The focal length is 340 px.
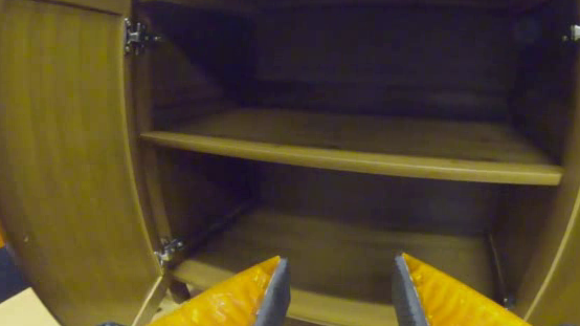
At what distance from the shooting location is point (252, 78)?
2.289ft

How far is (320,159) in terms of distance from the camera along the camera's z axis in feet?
1.14

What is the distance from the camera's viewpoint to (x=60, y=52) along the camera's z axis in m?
0.31

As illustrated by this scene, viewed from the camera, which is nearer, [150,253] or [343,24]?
[150,253]

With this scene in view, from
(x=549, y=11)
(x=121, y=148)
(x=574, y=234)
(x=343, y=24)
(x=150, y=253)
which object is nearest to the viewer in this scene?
(x=574, y=234)

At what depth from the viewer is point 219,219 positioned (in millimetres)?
691

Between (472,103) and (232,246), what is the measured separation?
556 millimetres

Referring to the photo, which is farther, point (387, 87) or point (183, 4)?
point (387, 87)

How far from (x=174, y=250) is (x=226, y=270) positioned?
10.1 cm

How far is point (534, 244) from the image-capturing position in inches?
12.69

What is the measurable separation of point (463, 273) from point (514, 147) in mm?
291

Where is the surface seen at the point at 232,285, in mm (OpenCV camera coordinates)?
(-25, 57, 129)

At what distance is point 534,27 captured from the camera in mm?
346

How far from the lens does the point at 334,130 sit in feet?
1.53

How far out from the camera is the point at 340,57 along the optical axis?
610 mm

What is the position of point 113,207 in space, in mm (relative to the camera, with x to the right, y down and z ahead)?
(-253, 75, 430)

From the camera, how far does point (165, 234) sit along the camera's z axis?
538 mm

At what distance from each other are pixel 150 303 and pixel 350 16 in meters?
0.69

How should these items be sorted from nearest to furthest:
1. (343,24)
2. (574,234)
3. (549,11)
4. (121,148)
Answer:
(574,234) < (549,11) < (121,148) < (343,24)

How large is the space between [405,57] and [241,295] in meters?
0.57

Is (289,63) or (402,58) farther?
(289,63)

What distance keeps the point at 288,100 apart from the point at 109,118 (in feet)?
1.24

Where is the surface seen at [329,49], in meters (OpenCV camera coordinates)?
(0.072, -0.248, 0.615)
